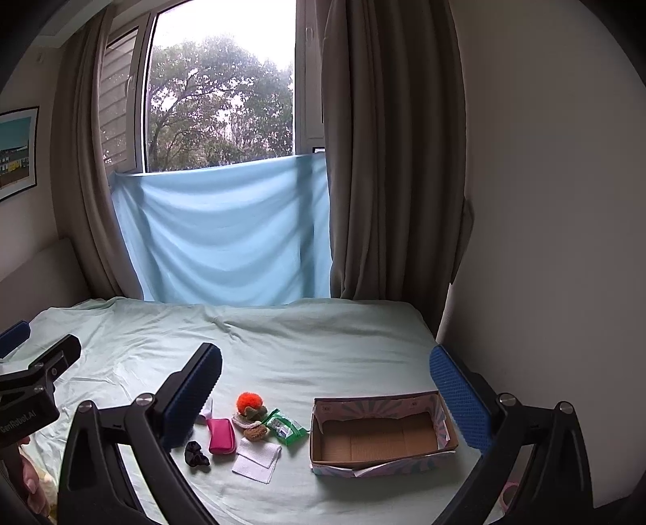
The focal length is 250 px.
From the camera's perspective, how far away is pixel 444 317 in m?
1.05

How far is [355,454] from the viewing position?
47.4cm

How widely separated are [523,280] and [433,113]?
669mm

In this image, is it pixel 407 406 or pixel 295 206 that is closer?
pixel 407 406

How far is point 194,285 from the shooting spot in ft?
4.10

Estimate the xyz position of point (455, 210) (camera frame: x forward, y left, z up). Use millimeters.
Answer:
(837, -510, 257)

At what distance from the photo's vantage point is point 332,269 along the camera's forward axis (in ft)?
3.37

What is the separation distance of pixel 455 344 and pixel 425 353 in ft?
0.92

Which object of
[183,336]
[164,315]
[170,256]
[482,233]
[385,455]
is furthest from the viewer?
[170,256]

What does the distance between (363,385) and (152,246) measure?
126.7 centimetres

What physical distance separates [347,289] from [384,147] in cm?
58.1

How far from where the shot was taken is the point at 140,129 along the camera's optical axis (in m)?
0.87

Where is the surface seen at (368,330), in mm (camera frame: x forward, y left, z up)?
(868, -163, -192)

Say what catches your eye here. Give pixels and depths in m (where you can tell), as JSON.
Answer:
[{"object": "empty open cardboard box", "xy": [382, 435], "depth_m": 0.512}, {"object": "green packet", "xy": [284, 429], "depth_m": 0.531}, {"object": "pink pouch", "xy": [221, 435], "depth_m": 0.485}, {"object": "orange pompom", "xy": [248, 401], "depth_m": 0.566}, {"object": "black scrunchie", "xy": [196, 452], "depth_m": 0.439}, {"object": "wall", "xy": [544, 242]}]

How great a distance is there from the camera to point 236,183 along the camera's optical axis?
3.379 feet

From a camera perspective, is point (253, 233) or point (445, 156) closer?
point (445, 156)

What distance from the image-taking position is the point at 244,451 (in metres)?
0.48

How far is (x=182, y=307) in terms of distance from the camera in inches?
40.18
